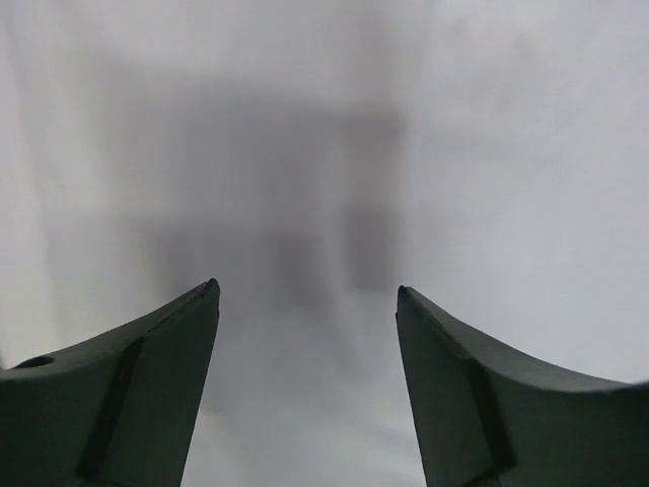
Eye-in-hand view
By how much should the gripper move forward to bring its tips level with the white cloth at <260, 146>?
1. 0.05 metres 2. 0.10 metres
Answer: 1
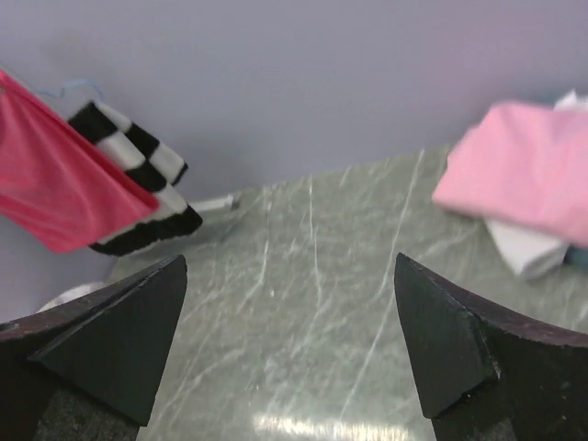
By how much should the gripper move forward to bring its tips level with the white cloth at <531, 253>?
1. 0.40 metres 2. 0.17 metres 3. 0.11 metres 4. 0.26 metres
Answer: 2
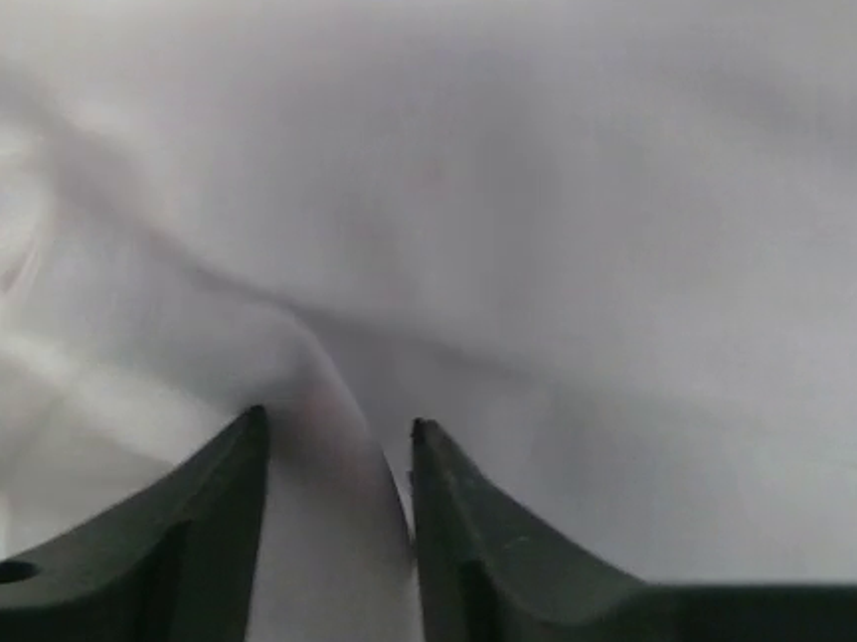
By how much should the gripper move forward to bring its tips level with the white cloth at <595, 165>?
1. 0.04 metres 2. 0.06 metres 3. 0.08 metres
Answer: 1
